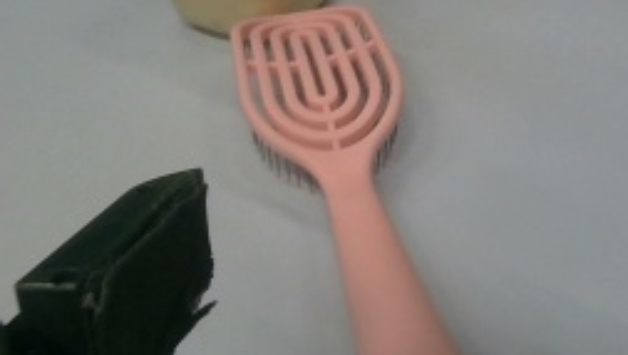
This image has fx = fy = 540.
Q1. depth of the spot at column 296, row 172
A1. 25.0 cm

Q2. Estimate how far from the lens the spot at column 184, row 60 is.
A2. 32.5 cm

Q3. If I drew a straight line from the spot at column 184, row 60 to the spot at column 289, row 135, how long would it be?
A3. 12.4 cm

Q4. Estimate the distance between the camera and the spot at column 552, row 304.
A4. 19.0 cm

Q5. Compute the depth of the spot at column 440, row 155 in camera coordinates.
A5. 24.7 cm

Q6. distance camera the spot at column 423, row 150
A6. 25.1 cm

Q7. How far is the spot at column 289, row 135 from where the picture was taken?
A7. 23.2 cm

